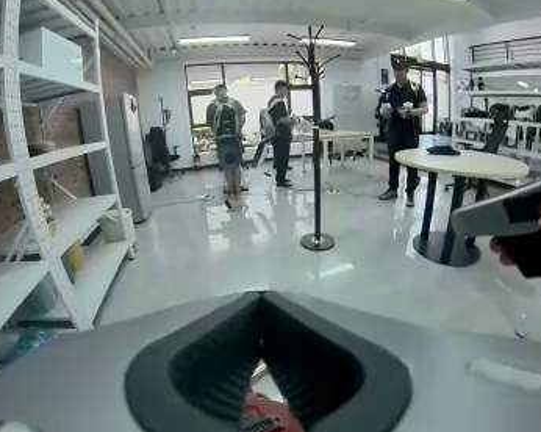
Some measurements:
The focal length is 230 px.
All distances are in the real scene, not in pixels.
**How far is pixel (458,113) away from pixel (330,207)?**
310 centimetres

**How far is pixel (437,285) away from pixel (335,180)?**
265 centimetres

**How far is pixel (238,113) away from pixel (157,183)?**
214 centimetres

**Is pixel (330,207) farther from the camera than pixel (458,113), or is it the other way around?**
Pixel (458,113)

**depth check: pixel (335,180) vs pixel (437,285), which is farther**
Pixel (335,180)

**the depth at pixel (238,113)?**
285 centimetres

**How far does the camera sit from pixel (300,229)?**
227 centimetres

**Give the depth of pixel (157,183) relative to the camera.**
400 centimetres

